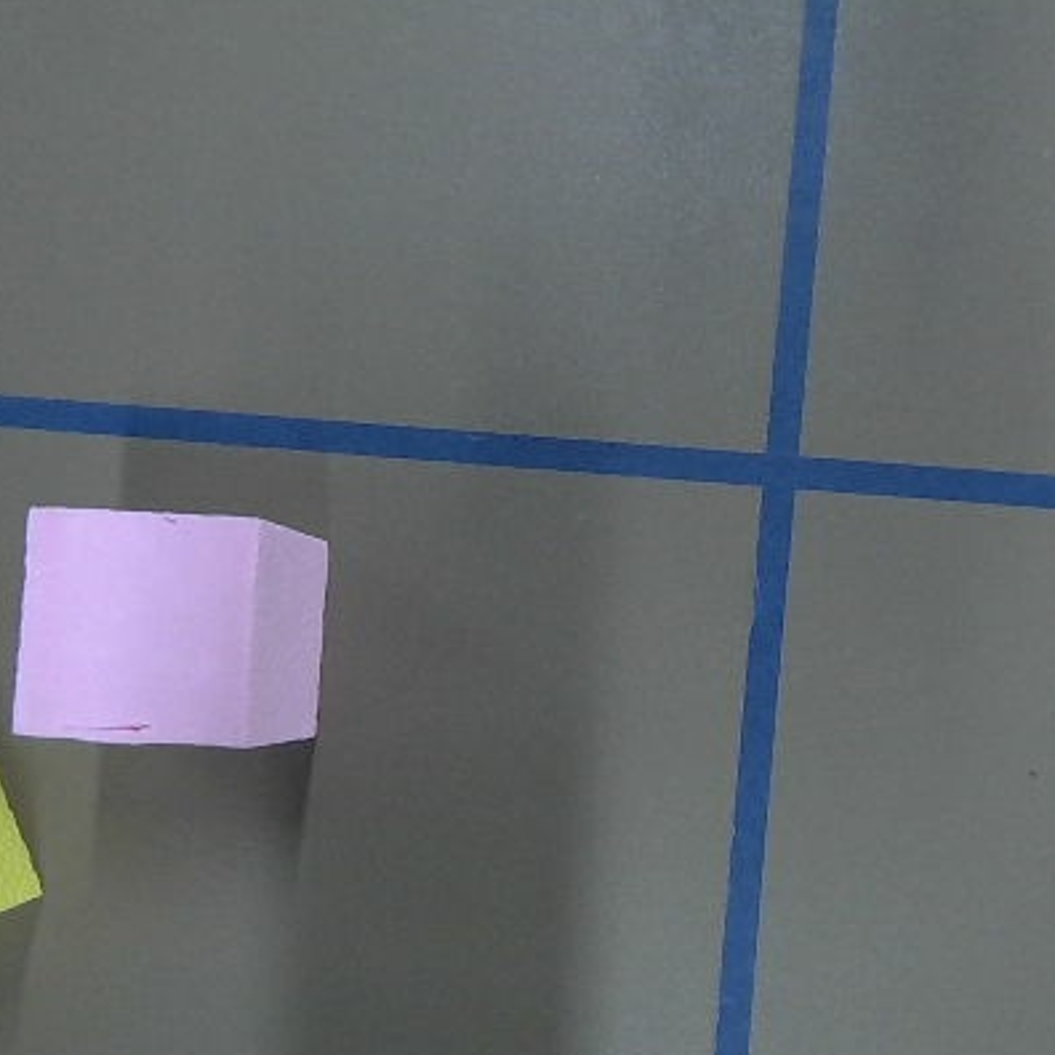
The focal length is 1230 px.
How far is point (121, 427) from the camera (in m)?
0.385
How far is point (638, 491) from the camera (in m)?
0.376
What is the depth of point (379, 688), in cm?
37.7
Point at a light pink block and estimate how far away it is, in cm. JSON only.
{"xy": [174, 624], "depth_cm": 31.9}
